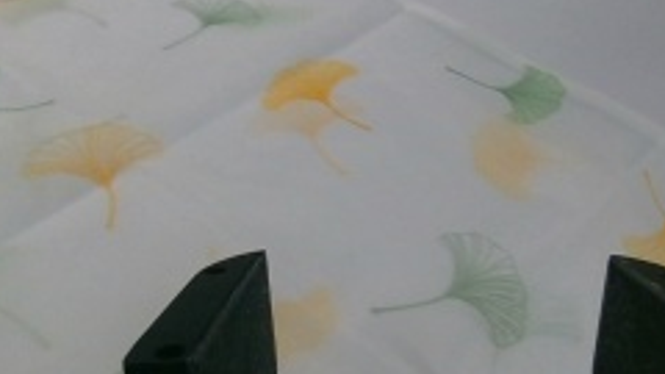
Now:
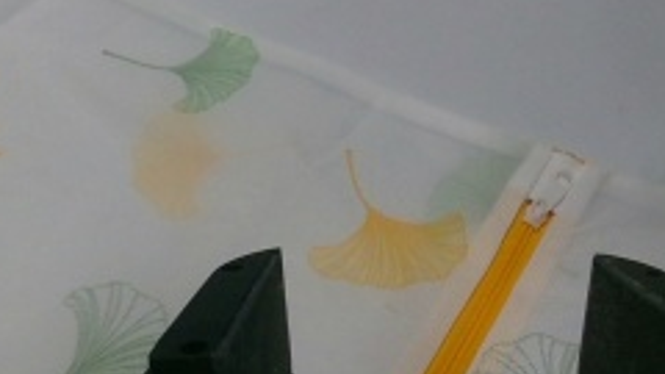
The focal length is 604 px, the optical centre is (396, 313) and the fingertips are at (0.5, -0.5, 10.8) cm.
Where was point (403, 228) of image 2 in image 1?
out of view
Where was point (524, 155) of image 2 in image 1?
out of view
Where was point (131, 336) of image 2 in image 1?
[492, 273]
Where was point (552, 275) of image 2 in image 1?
out of view
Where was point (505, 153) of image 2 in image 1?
out of view
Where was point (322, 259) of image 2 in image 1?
[635, 245]
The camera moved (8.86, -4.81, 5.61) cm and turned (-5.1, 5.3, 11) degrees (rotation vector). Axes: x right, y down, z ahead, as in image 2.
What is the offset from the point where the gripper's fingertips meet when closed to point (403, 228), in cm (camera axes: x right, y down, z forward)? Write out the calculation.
Same point in image 1: out of view, so can't triangulate
Estimated depth ≈ 20.4 cm
Right of the camera = (x - centre x) × depth / focal length = (403 - 396) × 20.4 / 604 = 0.2 cm
Down from the camera = (y - centre y) × depth / focal length = (228 - 313) × 20.4 / 604 = -2.9 cm
From the fingertips = (right, down, depth) - fingertips = (0.2, -2.9, 20.4) - (0.5, -0.5, 10.8) = (-0.3, -2.4, 9.6) cm
Would closing now pinch that exact spot? no
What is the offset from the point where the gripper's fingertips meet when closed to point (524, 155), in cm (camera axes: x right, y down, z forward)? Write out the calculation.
Same point in image 1: out of view, so can't triangulate
Estimated depth ≈ 22.6 cm
Right of the camera = (x - centre x) × depth / focal length = (524 - 396) × 22.6 / 604 = 4.8 cm
Down from the camera = (y - centre y) × depth / focal length = (155 - 313) × 22.6 / 604 = -5.9 cm
From the fingertips = (right, down, depth) - fingertips = (4.8, -5.9, 22.6) - (0.5, -0.5, 10.8) = (4.3, -5.4, 11.8) cm
Would closing now pinch that exact spot? no
